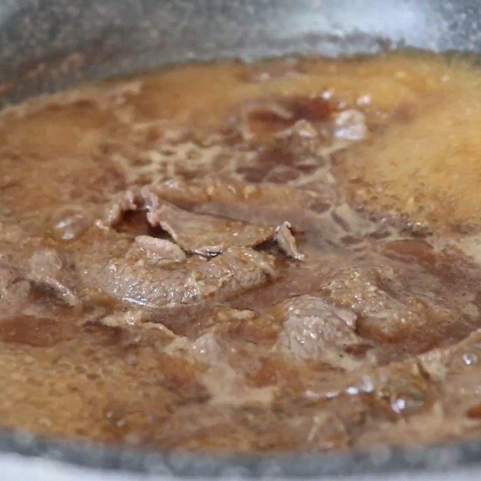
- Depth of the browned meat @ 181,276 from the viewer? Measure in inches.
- 14.1 in
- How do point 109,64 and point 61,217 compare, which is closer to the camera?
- point 61,217
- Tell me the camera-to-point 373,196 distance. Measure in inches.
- 16.0 in
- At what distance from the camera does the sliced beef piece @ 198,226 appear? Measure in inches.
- 15.2 in
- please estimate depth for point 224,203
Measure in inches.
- 16.0 in
